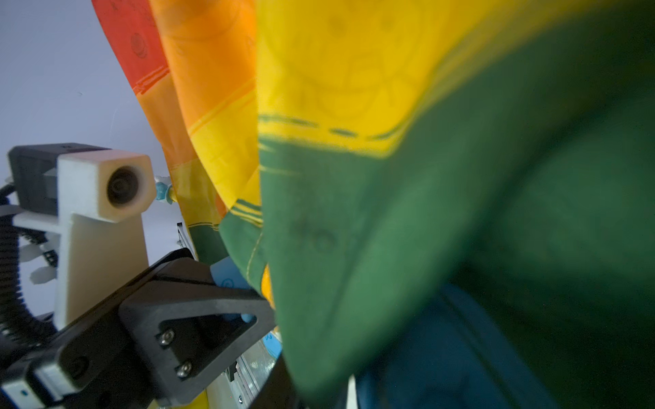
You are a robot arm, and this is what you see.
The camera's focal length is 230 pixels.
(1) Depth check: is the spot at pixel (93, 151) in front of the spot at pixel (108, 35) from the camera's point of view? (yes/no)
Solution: yes
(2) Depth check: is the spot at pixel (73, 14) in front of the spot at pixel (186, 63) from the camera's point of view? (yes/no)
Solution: no
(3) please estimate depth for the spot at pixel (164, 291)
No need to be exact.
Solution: about 12 cm
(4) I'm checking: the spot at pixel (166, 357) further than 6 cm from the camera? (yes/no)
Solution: yes
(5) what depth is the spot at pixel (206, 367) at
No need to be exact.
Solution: about 12 cm
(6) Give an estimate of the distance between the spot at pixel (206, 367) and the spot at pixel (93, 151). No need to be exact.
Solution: about 12 cm
